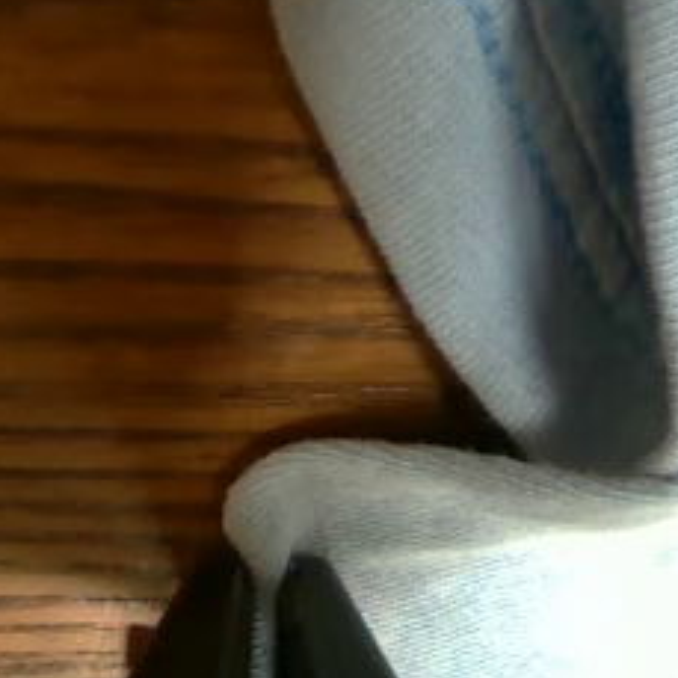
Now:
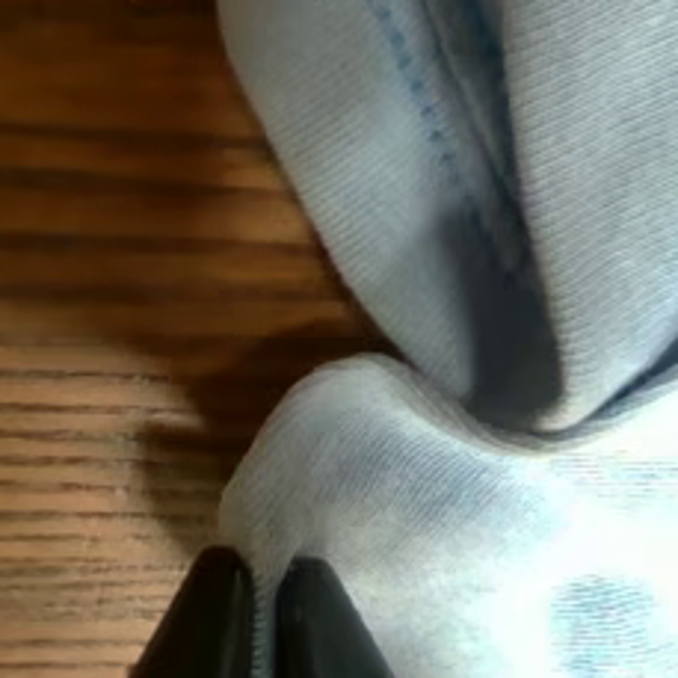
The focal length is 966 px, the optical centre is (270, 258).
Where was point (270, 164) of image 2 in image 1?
[326, 174]
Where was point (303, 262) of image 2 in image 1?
[364, 292]
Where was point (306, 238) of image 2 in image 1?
[368, 264]
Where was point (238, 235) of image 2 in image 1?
[285, 261]
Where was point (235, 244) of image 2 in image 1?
[282, 271]
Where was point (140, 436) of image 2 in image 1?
[165, 510]
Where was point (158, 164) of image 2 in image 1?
[190, 176]
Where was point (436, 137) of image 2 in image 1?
[527, 138]
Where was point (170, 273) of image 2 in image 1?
[203, 309]
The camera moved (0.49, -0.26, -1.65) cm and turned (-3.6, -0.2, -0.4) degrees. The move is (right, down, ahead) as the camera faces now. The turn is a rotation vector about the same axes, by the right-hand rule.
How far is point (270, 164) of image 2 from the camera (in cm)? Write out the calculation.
In image 1: (326, 174)
Lens distortion: small
Corrected for the turn = (326, 174) rotated by (3.6, 0.2, 0.4) degrees = (331, 113)
Shift in x = 331 - 270 = 61 px
Pixels from centre = 331 - 270 = 61 px
Depth = (focal length × move right - pixels from centre × move ahead) / shift = (966 × 0.49 - 61 × (-1.65)) / 61 = (473.34 - (-100.65)) / 61 = 573.99 / 61 = 9.4 cm
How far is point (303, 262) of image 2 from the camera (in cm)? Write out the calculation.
In image 1: (364, 292)
Lens distortion: small
Corrected for the turn = (364, 292) rotated by (3.6, 0.2, 0.4) degrees = (367, 232)
Shift in x = 367 - 303 = 64 px
Pixels from centre = 367 - 270 = 97 px
Depth = (focal length × move right - pixels from centre × move ahead) / shift = (966 × 0.49 - 97 × (-1.65)) / 64 = (473.34 - (-160.05)) / 64 = 633.39 / 64 = 9.9 cm
